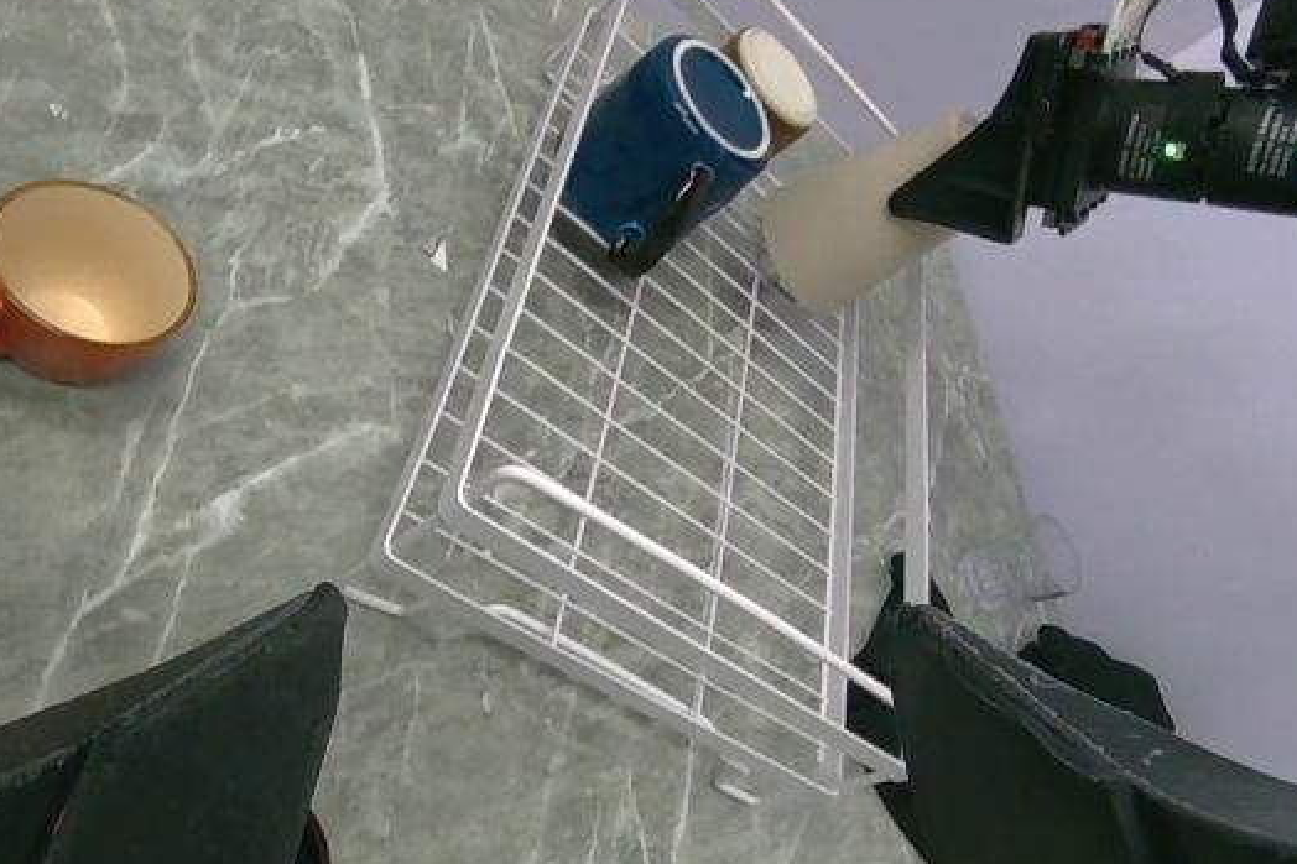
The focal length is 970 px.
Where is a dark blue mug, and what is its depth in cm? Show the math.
Position in the image: (676, 132)
Edge pixels: (580, 220), (743, 79)
Apparent size = √((743 - 580)² + (220 - 79)²) = 216 px
Physical size ≈ 11.2 cm
Depth = focal length × physical size / apparent size = 970 × 11.2 / 216 = 50.3 cm
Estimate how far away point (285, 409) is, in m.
0.416
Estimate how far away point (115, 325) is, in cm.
32.5
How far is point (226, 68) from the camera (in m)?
0.458
